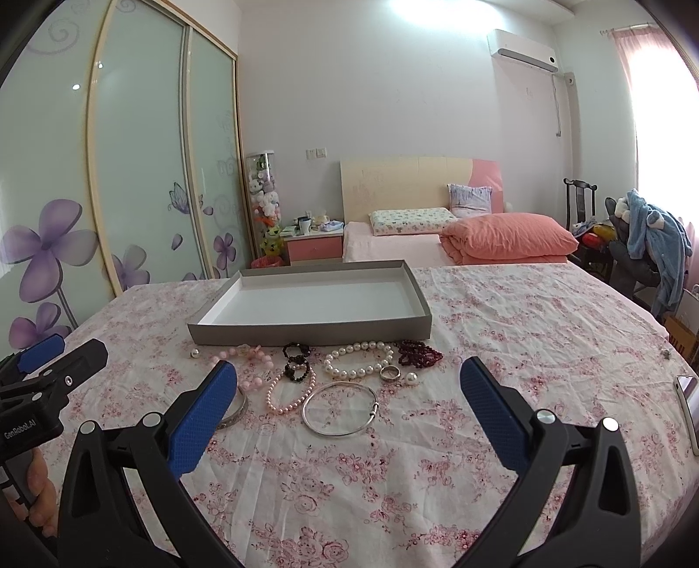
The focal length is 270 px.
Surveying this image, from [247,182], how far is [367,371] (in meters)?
2.428

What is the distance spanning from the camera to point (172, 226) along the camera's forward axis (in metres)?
1.284

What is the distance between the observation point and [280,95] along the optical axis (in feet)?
6.363

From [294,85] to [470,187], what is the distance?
1844 millimetres

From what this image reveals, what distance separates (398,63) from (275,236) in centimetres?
195.5

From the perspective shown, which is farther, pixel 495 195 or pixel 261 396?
pixel 495 195

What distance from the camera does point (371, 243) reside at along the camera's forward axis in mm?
1789

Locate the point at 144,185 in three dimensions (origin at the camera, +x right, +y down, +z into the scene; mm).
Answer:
(-1039, -500, 1013)

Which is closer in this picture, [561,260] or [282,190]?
[561,260]

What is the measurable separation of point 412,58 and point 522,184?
1632 mm

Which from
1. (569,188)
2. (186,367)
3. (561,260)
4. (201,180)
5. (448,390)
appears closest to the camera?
(448,390)

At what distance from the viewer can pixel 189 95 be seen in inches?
46.79

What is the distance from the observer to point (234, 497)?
14.7 cm

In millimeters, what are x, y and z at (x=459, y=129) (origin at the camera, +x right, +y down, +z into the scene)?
(1016, -1409, 2035)

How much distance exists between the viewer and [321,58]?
1.789 m

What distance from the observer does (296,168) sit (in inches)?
87.43

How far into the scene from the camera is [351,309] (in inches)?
16.15

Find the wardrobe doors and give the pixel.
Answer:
[130,144]
